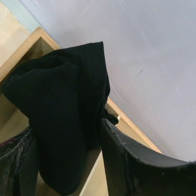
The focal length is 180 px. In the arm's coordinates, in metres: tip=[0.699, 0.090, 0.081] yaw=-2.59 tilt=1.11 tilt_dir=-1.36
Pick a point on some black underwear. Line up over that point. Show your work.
Black underwear: at (67, 90)
Going straight down, the gripper lands at: (72, 123)
Error right in the picture: about -0.022 m
Error up in the picture: about 0.022 m
Picture right, in the arm's axes = (cos(yaw), sin(yaw)) = (cos(-2.59), sin(-2.59)) = (-0.852, -0.524)
Picture up, in the arm's axes = (-sin(yaw), cos(yaw)) = (0.524, -0.852)
Move = error right * picture right + error up * picture up = -0.022 * (-0.852, -0.524) + 0.022 * (0.524, -0.852) = (0.030, -0.007) m
New position = tip + move = (0.699, 0.090) + (0.030, -0.007) = (0.729, 0.083) m
Length of the move = sqrt(0.030^2 + (-0.007)^2) = 0.031 m
Lined up already (within 0.02 m)? 0.031 >= 0.02, so no
